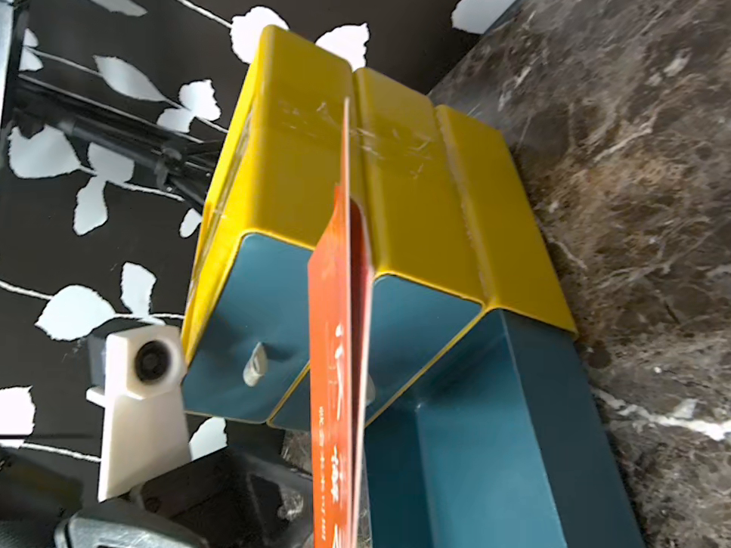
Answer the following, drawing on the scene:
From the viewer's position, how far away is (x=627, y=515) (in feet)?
0.866

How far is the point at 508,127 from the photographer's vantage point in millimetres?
466

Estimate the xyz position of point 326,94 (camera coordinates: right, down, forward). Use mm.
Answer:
(-27, -112, 344)

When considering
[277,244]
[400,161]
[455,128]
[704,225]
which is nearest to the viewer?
[277,244]

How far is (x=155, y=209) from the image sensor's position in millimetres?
846

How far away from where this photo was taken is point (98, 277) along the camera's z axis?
78.2cm

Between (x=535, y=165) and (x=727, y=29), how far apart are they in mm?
145

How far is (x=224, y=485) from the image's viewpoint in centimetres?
25.5

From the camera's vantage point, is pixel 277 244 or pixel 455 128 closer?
pixel 277 244

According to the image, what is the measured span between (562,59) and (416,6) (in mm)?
212

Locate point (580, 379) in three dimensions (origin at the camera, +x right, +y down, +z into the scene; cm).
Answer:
(12.7, 5.9, 31.0)

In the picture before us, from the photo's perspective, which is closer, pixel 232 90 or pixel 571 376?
pixel 571 376

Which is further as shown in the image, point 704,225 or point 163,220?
point 163,220

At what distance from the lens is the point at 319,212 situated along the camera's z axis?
0.889ft

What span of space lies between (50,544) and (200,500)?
8.9cm

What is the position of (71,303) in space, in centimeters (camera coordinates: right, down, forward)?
(-45.2, 4.3, 75.8)

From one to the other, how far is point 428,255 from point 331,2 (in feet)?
1.323

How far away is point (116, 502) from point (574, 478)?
220mm

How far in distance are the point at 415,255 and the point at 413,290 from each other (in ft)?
0.064

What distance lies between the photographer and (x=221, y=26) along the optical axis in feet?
2.067

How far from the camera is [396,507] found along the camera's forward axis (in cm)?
40.5

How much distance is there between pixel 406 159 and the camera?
34.8 cm

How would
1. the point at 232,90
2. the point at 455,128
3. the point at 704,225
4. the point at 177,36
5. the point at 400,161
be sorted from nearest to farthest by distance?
the point at 704,225, the point at 400,161, the point at 455,128, the point at 177,36, the point at 232,90
